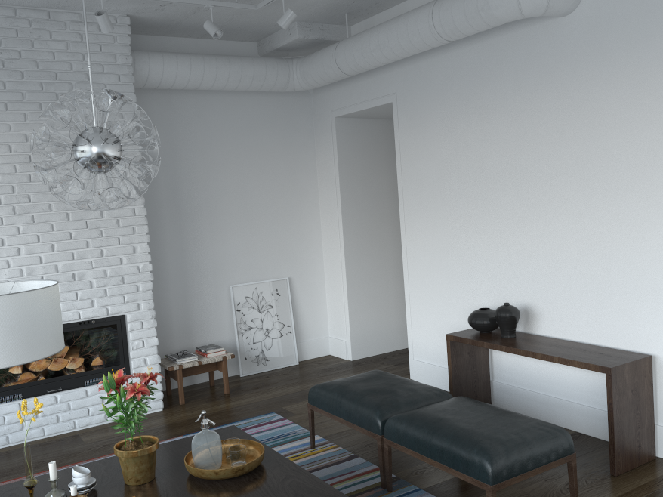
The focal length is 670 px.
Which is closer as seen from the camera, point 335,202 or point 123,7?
point 123,7

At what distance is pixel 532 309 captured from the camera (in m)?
4.67

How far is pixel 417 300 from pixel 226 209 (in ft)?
6.74

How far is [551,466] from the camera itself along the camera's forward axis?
3234 millimetres

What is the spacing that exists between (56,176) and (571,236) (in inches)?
123

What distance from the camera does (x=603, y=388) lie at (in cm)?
424

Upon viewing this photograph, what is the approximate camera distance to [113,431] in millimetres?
5134

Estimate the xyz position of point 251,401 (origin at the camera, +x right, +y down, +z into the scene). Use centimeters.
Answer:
(-68, 129, 565)

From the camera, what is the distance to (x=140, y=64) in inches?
216

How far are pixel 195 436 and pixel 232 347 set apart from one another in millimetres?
3343

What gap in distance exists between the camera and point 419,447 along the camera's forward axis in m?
3.45

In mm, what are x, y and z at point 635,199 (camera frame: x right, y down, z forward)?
(1783, -290, 3915)

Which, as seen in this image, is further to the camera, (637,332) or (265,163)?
(265,163)

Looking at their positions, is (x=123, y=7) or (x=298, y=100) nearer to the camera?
(x=123, y=7)

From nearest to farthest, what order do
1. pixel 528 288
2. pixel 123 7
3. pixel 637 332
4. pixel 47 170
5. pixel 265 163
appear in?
pixel 47 170 < pixel 637 332 < pixel 528 288 < pixel 123 7 < pixel 265 163

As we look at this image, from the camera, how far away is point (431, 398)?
3976 mm

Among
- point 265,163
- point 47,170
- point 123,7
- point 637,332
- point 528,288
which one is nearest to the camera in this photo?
point 47,170

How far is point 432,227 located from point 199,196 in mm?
2242

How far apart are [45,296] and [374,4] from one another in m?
4.35

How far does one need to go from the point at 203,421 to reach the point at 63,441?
2.34 meters

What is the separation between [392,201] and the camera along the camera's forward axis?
22.9ft

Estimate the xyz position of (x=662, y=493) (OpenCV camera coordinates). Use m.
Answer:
(1.73, 1.28, 3.50)

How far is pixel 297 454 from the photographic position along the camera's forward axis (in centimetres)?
438
